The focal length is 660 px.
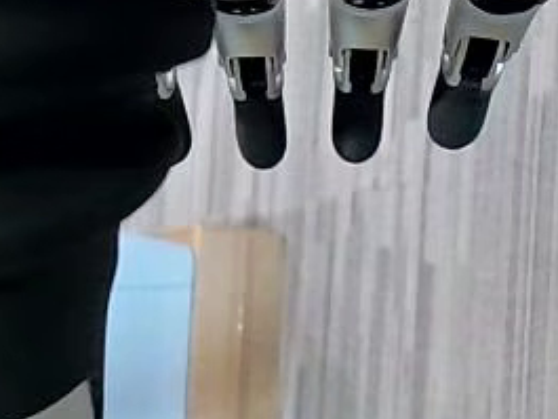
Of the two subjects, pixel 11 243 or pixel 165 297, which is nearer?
pixel 11 243

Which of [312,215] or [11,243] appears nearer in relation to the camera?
[11,243]

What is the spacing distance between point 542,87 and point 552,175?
91 millimetres

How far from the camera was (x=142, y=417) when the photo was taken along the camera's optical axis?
3.042 ft

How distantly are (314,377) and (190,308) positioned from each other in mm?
206

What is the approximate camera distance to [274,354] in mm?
1011

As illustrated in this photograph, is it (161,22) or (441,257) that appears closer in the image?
(161,22)

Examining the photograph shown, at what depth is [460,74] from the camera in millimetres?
157

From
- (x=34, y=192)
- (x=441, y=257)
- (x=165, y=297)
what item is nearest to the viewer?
(x=34, y=192)

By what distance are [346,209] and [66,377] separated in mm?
836

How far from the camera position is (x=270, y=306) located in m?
1.01

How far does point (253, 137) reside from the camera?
0.621 ft

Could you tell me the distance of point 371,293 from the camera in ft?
2.78

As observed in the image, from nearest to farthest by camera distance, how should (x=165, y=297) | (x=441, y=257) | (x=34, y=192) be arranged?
1. (x=34, y=192)
2. (x=441, y=257)
3. (x=165, y=297)

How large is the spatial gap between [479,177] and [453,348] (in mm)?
193

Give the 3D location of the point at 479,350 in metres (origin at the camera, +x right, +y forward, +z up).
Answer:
(0.218, 0.702, -0.154)

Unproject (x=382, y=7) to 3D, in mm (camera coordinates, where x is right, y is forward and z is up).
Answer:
(22, 144, 43)

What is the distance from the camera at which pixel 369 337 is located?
0.84 meters

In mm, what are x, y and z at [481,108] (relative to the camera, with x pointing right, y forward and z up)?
(51, 168, 26)

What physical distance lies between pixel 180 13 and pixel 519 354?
670 mm

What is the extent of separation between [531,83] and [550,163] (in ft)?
0.28

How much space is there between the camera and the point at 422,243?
2.566 ft

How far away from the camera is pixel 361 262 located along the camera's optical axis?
0.87 m
